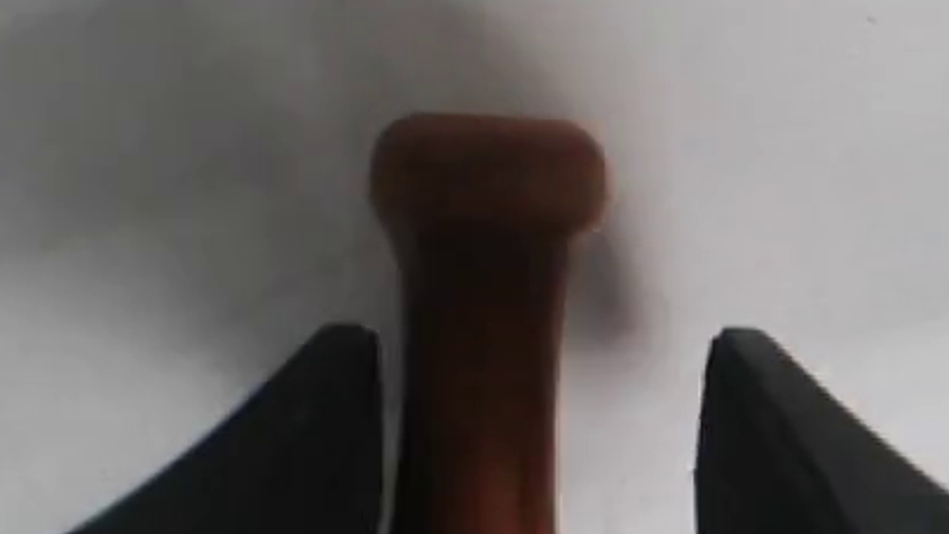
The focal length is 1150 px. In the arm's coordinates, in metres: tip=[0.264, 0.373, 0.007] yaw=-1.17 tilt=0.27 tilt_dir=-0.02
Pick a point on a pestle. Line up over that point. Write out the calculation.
Pestle: at (479, 338)
Where the gripper would land: (542, 472)
Gap right in the picture: about -0.007 m
Gap up in the picture: about 0.015 m
Picture right, in the arm's axes = (cos(yaw), sin(yaw)) = (cos(-1.17), sin(-1.17)) = (0.390, -0.921)
Picture up, in the arm's axes = (-sin(yaw), cos(yaw)) = (0.921, 0.390)
Move = gap right * picture right + gap up * picture up = -0.007 * (0.390, -0.921) + 0.015 * (0.921, 0.390) = (0.011, 0.012) m
New position = tip + move = (0.264, 0.373) + (0.011, 0.012) = (0.275, 0.385) m
Length of the move = sqrt(0.011^2 + 0.012^2) = 0.016 m
Lined up before the move (within 0.02 m)? 0.016 < 0.02, so yes
